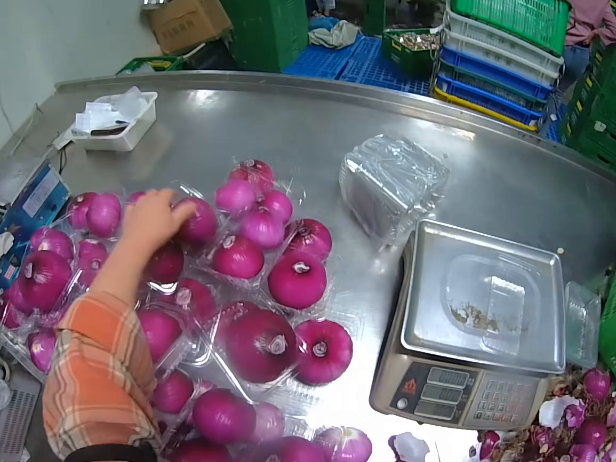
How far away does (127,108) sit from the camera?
95.3 centimetres

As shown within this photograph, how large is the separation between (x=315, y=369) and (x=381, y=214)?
0.31 metres

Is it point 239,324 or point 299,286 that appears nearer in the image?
point 239,324

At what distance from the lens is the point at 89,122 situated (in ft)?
2.99

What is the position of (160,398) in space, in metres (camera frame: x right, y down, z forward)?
(-0.203, 0.242, 0.390)

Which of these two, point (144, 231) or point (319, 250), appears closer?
point (144, 231)

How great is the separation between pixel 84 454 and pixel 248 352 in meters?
0.26

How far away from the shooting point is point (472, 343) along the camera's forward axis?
462 mm

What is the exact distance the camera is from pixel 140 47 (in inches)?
68.13

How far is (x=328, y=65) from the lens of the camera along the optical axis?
92.35 inches

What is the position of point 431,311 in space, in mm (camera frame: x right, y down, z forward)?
(203, 126, 494)

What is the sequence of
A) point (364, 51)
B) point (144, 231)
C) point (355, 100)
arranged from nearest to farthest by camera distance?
1. point (144, 231)
2. point (355, 100)
3. point (364, 51)

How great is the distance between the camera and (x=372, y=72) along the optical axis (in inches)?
89.49

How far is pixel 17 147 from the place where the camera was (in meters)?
1.01

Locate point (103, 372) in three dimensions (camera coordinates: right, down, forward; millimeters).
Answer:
(-176, 127, 227)

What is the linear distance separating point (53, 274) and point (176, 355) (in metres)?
0.28

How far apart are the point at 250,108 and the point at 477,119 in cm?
74.2

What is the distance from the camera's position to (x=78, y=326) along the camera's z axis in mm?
244

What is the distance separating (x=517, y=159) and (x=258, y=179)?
78.6 centimetres

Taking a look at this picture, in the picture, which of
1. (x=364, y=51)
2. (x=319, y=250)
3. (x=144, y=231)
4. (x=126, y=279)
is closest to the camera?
(x=126, y=279)

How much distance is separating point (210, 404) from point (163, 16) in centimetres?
222.9

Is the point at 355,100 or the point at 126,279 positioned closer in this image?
the point at 126,279

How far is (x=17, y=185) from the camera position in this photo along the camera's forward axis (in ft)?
2.07
